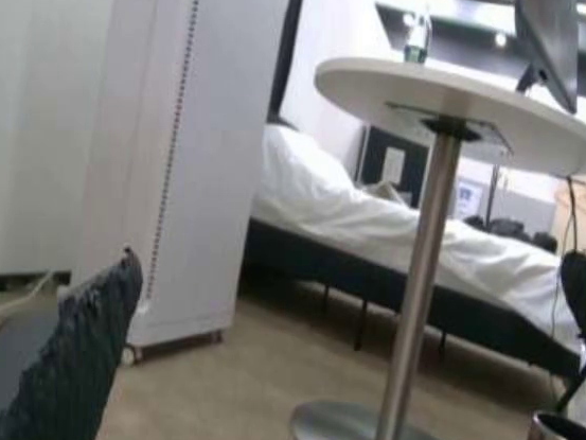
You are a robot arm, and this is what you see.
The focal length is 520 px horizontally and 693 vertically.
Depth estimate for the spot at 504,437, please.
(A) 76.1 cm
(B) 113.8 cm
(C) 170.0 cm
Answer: (C)
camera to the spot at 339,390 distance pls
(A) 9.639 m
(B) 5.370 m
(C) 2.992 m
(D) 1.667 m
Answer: (D)
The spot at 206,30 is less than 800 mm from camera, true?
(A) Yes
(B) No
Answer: (B)
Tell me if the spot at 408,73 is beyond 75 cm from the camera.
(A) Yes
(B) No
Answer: (A)
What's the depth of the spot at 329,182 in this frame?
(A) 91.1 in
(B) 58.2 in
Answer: (A)
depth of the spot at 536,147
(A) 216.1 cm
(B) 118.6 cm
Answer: (B)
